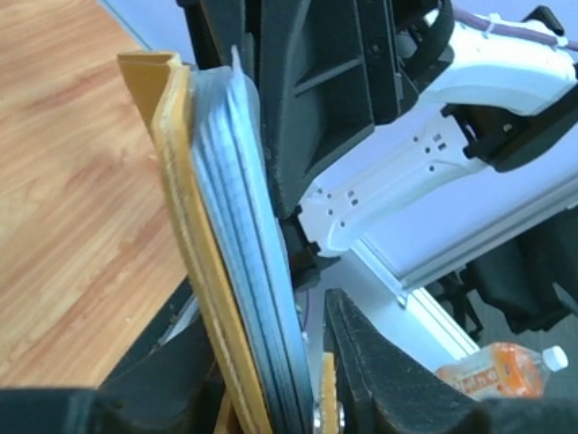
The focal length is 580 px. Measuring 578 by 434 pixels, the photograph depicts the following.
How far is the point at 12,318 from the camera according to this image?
515 mm

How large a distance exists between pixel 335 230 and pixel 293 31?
471 millimetres

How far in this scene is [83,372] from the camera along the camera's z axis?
1.760 ft

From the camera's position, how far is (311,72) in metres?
0.17

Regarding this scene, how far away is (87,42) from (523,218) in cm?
68.3

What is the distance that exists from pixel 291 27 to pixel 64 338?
0.47 metres

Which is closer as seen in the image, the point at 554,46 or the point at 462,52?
the point at 462,52

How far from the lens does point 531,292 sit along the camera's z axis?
2515mm

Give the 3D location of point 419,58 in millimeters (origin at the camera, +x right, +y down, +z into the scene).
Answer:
(72, -87, 321)

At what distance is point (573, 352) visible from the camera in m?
3.88

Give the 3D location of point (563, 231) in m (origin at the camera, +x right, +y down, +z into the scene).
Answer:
(1.287, 0.069, 2.713)

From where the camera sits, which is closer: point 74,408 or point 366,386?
point 74,408

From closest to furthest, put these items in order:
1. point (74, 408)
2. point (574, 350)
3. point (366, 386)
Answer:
point (74, 408), point (366, 386), point (574, 350)

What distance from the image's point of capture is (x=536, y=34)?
438 mm

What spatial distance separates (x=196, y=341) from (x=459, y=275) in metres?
2.67

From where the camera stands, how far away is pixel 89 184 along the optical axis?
0.65 meters

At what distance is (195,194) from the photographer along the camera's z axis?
0.09 metres

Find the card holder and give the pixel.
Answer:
(184,231)
